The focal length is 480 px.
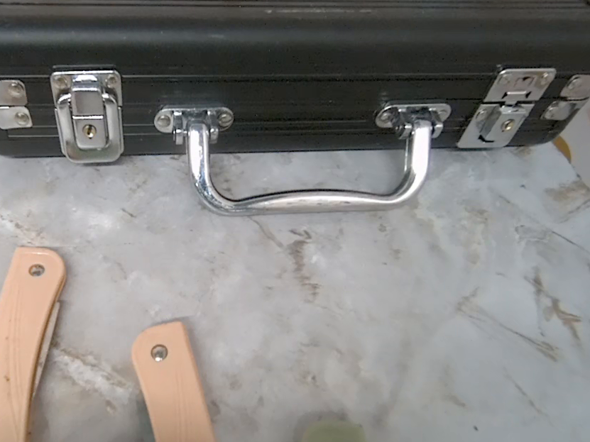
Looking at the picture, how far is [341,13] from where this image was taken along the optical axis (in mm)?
216

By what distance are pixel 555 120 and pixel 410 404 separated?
0.541ft

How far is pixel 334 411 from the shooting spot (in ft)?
0.565

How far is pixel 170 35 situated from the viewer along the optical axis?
0.185 m

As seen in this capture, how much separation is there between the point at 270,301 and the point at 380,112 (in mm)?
99

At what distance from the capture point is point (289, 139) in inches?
9.36

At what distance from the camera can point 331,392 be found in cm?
17.6

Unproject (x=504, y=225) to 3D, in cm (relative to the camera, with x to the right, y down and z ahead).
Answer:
(9.5, 0.4, 25.5)

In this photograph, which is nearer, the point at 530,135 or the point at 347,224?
the point at 347,224

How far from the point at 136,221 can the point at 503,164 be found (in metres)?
0.195

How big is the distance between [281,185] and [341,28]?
0.068 meters

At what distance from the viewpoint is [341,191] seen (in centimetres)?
22.8

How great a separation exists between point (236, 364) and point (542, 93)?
186 mm

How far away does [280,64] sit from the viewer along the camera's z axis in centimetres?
20.5

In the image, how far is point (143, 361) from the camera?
15.6cm

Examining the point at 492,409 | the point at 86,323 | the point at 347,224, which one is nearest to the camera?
the point at 86,323

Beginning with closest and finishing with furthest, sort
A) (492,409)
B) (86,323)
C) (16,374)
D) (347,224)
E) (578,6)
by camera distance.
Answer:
(16,374) → (86,323) → (492,409) → (347,224) → (578,6)

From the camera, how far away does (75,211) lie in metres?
0.198

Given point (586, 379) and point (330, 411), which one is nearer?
point (330, 411)

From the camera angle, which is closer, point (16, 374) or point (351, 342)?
point (16, 374)

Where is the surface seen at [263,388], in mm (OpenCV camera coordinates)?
(-12, 56, 170)

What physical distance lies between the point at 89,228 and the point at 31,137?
0.047 metres

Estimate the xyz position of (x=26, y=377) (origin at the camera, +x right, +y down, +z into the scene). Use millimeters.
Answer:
(-88, 48, 140)
